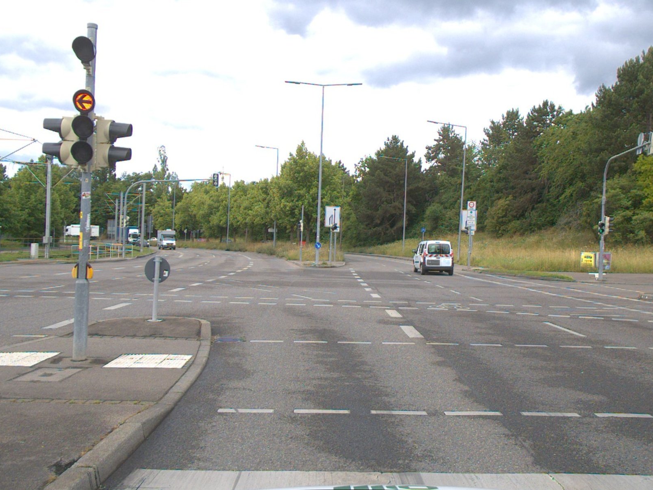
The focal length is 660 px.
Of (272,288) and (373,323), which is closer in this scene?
(373,323)

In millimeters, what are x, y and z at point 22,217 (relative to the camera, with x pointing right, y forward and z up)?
(-32314, 71296, 2814)

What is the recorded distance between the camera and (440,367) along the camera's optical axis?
318 inches

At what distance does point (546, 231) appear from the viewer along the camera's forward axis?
66.2 m

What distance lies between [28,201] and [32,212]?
174cm

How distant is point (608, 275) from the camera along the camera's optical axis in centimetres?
3504

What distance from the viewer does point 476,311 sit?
49.3 ft

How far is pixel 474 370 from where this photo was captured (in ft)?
26.2

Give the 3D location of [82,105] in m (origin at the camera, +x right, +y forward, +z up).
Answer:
(-2.82, 7.73, 1.53)

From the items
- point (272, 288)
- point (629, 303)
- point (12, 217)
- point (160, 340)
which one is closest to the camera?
point (160, 340)

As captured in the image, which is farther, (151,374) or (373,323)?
(373,323)

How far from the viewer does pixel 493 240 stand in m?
66.7

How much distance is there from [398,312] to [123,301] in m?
6.81

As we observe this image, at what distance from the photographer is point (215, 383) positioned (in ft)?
23.6

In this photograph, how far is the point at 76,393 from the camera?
645 centimetres

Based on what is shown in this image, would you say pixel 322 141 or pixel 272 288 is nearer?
pixel 272 288

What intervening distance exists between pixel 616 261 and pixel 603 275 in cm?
334

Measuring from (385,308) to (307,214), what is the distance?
160ft

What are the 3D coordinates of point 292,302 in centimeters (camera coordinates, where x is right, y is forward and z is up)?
(-85, 1667, -138)

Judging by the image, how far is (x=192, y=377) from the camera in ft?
24.0

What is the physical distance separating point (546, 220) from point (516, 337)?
60.4 meters

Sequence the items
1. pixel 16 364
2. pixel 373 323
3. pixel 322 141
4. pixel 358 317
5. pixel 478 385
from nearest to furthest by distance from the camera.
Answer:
pixel 478 385 → pixel 16 364 → pixel 373 323 → pixel 358 317 → pixel 322 141

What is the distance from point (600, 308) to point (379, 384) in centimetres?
1116
